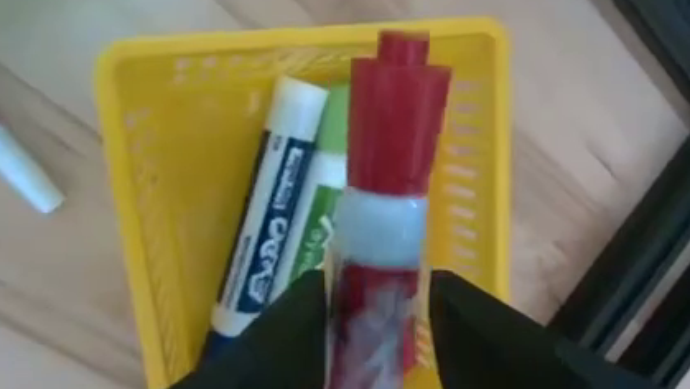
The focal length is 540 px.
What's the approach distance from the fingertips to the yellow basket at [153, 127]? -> 0.081 m forward.
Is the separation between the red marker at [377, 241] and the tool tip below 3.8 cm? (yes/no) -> yes
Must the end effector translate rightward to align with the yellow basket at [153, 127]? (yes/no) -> no
